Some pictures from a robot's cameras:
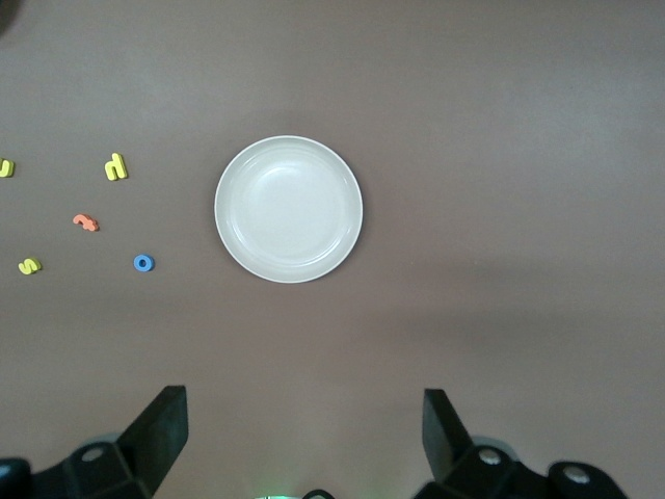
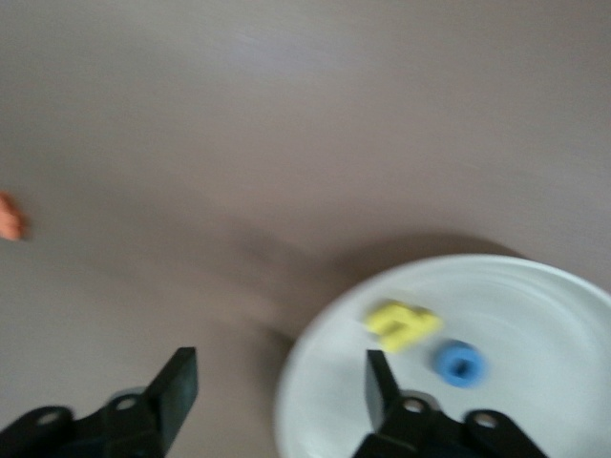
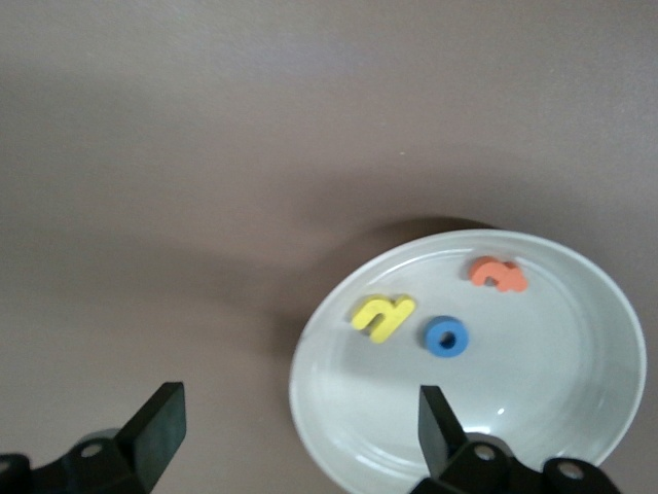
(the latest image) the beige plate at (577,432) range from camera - 24.5 cm.
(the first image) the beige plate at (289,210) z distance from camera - 55.9 cm.
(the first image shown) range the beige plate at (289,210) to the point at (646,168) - 50.3 cm.
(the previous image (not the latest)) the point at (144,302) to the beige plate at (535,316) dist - 22.3 cm.
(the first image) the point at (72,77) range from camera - 52.6 cm.
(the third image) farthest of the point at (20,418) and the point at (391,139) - The point at (20,418).
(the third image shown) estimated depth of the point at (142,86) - 20.7 cm.
